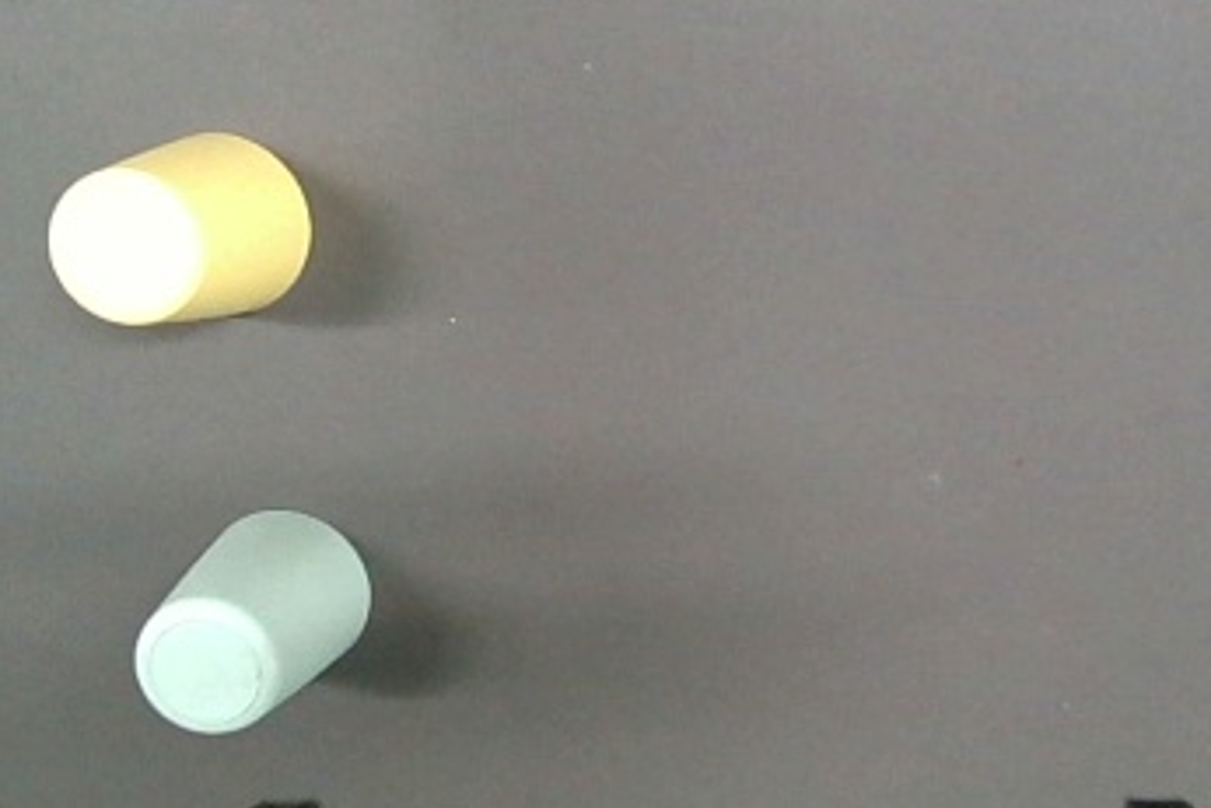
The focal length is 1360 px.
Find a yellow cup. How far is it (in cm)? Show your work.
Pixel: (190, 229)
Edge pixels: (49, 248), (305, 211)
Span in the image = sqrt((305 - 49)**2 + (248 - 211)**2) = 259 px
Physical span ~ 10.2 cm
Distance = focal length * physical span / span in the image = 1360 * 10.2 / 259 = 53.6 cm
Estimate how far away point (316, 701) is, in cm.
61.4
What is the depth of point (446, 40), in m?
0.552
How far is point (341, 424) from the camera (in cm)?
58.6
